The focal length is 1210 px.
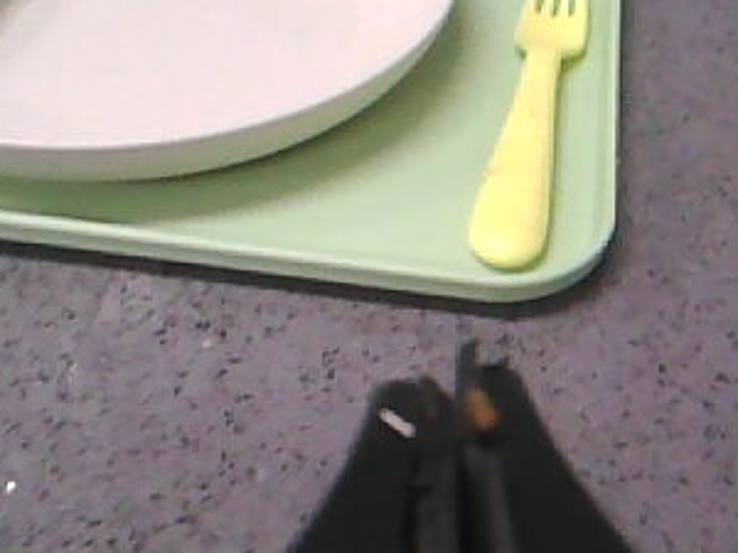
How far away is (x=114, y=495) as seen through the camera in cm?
28.3

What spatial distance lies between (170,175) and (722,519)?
0.183 meters

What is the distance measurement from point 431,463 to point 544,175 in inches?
10.42

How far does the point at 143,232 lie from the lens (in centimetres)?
32.6

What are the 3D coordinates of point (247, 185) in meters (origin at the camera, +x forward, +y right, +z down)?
(0.361, -0.036, -0.027)

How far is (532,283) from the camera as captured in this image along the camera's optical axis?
1.032 ft

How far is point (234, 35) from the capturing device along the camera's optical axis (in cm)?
42.0

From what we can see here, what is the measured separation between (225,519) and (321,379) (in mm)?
46

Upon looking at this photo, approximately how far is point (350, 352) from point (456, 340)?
2.8 centimetres

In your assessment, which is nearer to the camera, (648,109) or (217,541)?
(217,541)

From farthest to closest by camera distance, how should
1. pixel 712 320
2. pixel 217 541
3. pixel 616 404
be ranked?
pixel 712 320
pixel 616 404
pixel 217 541

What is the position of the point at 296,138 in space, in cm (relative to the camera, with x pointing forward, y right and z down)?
(35.4, -2.1, -4.0)

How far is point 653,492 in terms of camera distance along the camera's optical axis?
0.932 ft

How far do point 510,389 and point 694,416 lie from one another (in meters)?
0.202

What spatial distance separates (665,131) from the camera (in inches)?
15.21

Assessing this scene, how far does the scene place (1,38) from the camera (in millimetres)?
417

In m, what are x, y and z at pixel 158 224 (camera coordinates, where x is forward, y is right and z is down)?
(0.348, -0.060, -0.015)

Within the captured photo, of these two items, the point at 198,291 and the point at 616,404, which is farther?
the point at 198,291

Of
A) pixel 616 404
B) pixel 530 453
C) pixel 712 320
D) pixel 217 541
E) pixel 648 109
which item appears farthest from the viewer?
pixel 648 109

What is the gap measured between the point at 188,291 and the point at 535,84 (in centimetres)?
13.6

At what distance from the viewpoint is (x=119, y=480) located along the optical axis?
0.286 meters

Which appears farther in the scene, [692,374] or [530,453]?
[692,374]

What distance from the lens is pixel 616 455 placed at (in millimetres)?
292
